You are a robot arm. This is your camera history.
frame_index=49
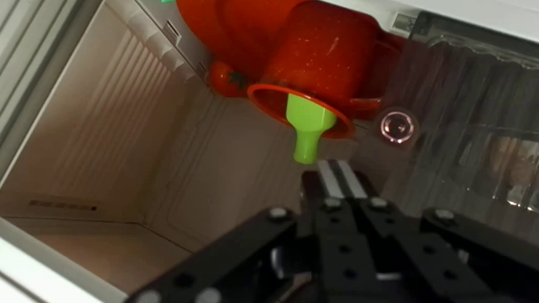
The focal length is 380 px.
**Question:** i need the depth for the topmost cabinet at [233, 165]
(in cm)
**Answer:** 52.4 centimeters

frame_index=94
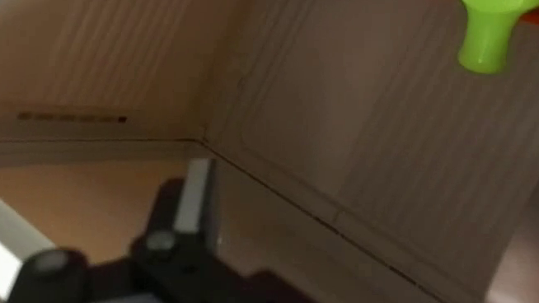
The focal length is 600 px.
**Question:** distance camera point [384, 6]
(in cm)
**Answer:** 45.7 centimeters

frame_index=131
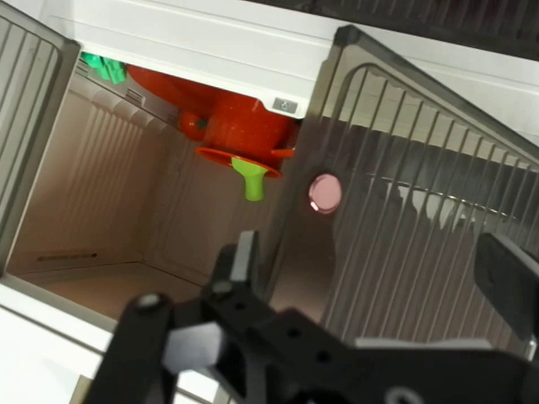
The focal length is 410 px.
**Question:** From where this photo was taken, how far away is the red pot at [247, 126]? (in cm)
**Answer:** 37.7 centimeters

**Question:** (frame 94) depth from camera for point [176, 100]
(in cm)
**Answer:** 47.1 centimeters

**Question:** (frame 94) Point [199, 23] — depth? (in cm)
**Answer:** 44.5 centimeters

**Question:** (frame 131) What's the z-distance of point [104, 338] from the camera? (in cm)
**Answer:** 31.2 centimeters

